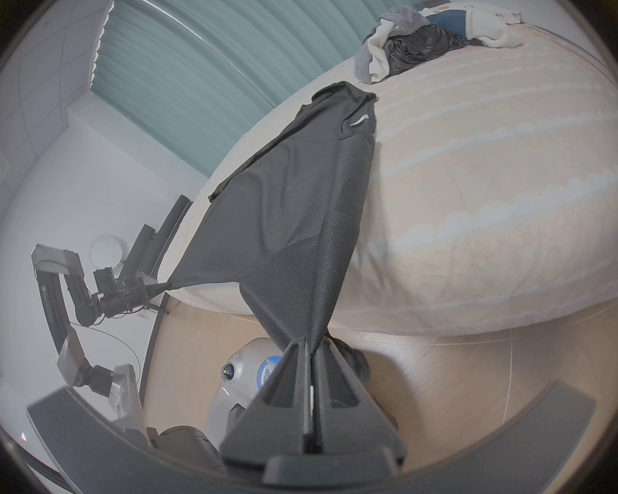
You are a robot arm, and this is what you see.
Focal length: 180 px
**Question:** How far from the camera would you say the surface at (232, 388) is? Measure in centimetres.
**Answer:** ~32.2 cm

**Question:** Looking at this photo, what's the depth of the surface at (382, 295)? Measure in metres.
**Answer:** ~0.147 m

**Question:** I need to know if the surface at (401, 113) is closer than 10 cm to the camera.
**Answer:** No

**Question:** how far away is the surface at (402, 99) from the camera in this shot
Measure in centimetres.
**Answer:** ~20.3 cm

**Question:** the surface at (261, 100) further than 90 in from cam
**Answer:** No

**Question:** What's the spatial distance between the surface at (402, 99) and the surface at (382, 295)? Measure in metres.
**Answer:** ~0.286 m

